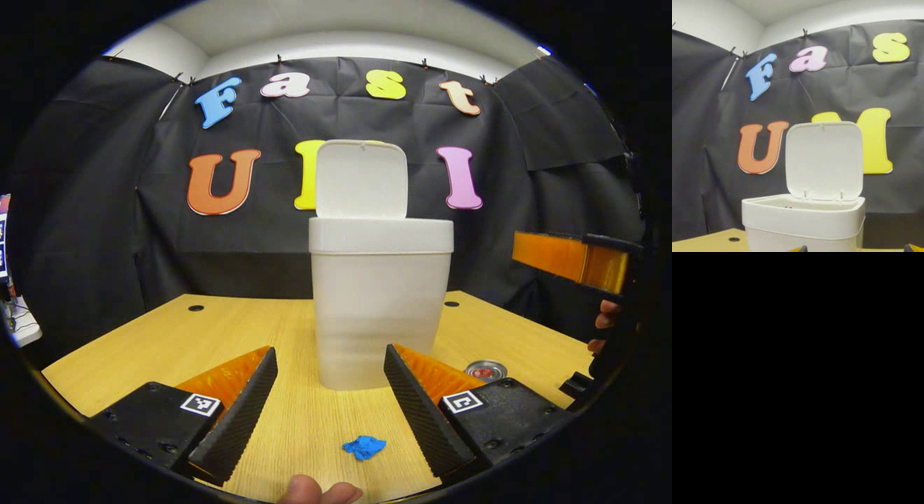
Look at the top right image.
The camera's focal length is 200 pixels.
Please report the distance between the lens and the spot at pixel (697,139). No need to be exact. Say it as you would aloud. One thousand one hundred twenty-three millimetres
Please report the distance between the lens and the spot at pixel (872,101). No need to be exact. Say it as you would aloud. Seven hundred eighty-two millimetres
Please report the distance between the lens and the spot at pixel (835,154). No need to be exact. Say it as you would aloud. Four hundred twenty-nine millimetres
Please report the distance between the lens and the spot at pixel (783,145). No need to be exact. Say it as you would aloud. Nine hundred nineteen millimetres
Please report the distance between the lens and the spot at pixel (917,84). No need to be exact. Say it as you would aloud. Seven hundred ten millimetres
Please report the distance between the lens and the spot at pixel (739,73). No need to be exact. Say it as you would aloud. One thousand three hundred fifty-four millimetres
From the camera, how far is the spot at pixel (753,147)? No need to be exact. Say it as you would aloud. One thousand twelve millimetres
